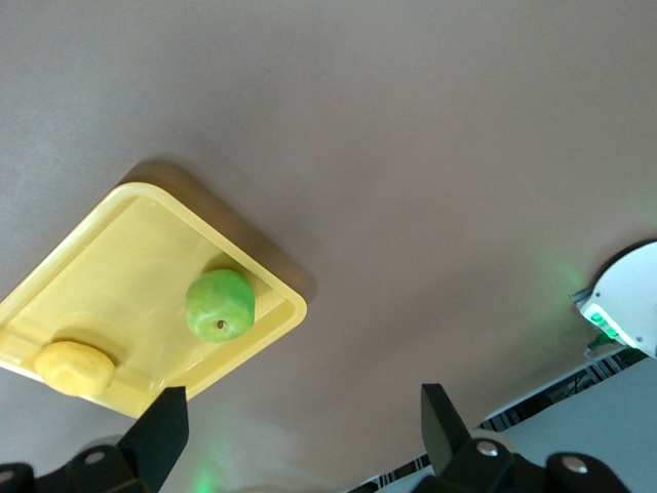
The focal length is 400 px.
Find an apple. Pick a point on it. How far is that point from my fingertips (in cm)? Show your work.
Where the fingertips would meet: at (304, 392), depth ≈ 16.4 cm
Apple: at (219, 305), depth ≈ 42.1 cm
Ahead = object depth - fingertip depth = 42.1 - 16.4 = 25.7 cm
Right of the fingertips ≈ -10.8 cm
Down from the fingertips ≈ 0.1 cm
Straight-line distance = √(ahead² + right² + down²) = √(25.7² + (-10.8)² + 0.1²) = 27.9 cm
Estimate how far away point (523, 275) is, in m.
0.552
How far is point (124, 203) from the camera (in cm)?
40.0
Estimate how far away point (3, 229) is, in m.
0.411
